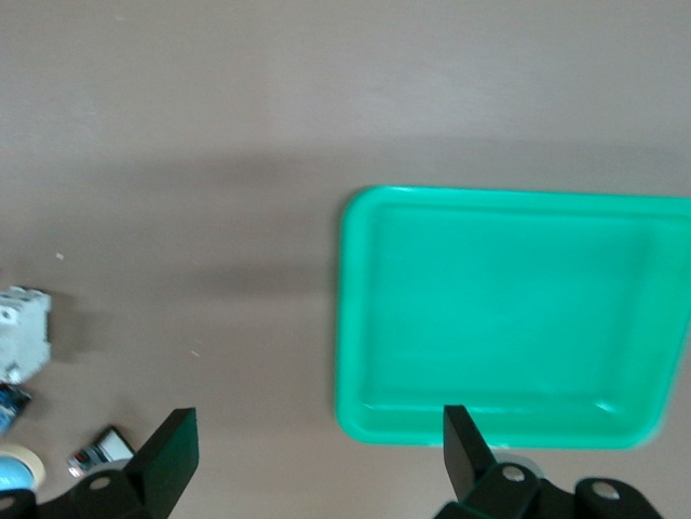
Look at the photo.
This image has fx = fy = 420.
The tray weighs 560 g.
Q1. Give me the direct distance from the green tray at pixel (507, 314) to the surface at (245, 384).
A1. About 28.0 centimeters, straight-line.

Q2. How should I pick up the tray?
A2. Grip it by its raised rim and keep it level if anything is inside.

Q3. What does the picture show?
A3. An empty green tray sits on a plain grayish-brown surface, with a few small objects at the left edge and black gripper fingers at the bottom.

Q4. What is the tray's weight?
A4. The tray weighs 560 g.

